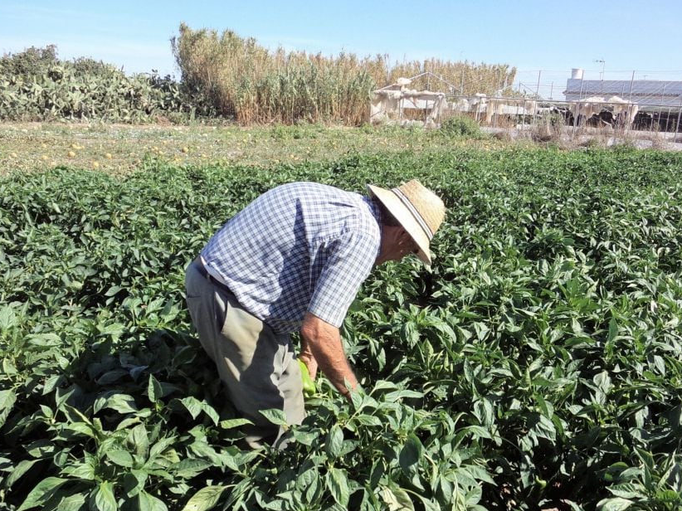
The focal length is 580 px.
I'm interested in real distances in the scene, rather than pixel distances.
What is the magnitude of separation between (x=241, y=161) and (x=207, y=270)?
35.3 feet

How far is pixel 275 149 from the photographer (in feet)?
50.5

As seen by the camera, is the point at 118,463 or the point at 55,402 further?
the point at 55,402

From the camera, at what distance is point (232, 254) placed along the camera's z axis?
2.40 metres

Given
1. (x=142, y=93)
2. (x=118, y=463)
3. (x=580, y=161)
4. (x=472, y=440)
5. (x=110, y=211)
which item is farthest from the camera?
(x=142, y=93)

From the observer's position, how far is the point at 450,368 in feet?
8.02

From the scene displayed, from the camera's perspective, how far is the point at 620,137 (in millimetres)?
22280

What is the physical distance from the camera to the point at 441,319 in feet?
8.76

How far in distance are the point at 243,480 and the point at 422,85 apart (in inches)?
1400

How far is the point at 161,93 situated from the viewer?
24.3 metres

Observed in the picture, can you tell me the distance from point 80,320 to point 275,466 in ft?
4.92

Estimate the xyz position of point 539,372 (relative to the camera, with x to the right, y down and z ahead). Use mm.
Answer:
(844, 498, 2384)

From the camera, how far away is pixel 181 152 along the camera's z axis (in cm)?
1396

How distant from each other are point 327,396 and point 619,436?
1.22 metres

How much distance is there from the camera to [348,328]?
2792 mm

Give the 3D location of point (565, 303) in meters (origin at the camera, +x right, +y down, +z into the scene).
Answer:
(1.14, 0.24, 2.87)

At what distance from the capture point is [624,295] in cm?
295

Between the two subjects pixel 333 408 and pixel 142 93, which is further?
pixel 142 93

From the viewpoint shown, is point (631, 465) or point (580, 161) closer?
point (631, 465)

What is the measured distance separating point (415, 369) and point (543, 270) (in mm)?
1412

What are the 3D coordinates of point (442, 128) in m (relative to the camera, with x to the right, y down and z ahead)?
(4.23, -5.24, 24.05)

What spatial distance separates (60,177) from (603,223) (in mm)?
5676

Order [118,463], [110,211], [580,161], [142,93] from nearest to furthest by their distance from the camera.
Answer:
1. [118,463]
2. [110,211]
3. [580,161]
4. [142,93]
